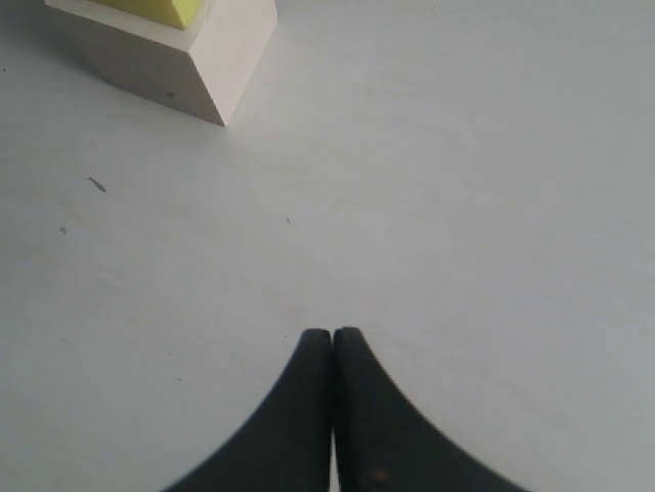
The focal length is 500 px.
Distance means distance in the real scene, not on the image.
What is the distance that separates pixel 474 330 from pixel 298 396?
0.213m

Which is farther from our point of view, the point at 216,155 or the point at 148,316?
the point at 216,155

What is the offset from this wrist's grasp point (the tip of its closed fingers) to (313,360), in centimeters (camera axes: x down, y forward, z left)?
(-0.8, -2.2, 0.4)

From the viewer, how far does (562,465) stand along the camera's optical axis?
0.260m

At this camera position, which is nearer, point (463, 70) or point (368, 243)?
point (368, 243)

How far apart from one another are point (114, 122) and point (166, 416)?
0.584 ft

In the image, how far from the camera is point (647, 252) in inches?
11.25

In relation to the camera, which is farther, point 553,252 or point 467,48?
point 467,48

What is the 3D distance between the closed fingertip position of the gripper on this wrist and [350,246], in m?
0.173

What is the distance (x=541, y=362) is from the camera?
0.894 feet

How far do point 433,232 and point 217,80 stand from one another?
0.484 feet

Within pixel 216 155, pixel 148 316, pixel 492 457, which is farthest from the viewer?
pixel 216 155

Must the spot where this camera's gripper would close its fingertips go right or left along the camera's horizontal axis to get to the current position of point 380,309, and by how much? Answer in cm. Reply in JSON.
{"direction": "right", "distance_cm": 2.9}

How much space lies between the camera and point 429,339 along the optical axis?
0.277m

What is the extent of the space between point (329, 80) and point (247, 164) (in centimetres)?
7.5

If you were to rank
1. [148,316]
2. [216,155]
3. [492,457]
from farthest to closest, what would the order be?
[216,155], [148,316], [492,457]

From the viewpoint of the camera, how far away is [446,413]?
26.7cm

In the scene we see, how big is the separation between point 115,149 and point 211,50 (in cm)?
9.9

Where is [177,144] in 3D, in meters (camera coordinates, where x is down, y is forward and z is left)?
(-0.051, 0.311, 0.091)

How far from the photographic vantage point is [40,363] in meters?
0.280

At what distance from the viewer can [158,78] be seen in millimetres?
278

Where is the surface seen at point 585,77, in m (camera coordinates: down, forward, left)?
(-0.092, 0.314, -0.160)

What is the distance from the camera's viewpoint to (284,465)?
0.065 metres

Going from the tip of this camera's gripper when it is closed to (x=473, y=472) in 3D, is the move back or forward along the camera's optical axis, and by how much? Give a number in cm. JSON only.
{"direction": "back", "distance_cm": 5.6}

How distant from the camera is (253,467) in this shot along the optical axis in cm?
6.5

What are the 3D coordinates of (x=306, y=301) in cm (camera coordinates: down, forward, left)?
(4.2, 28.4, 1.1)

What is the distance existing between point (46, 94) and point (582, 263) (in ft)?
1.113
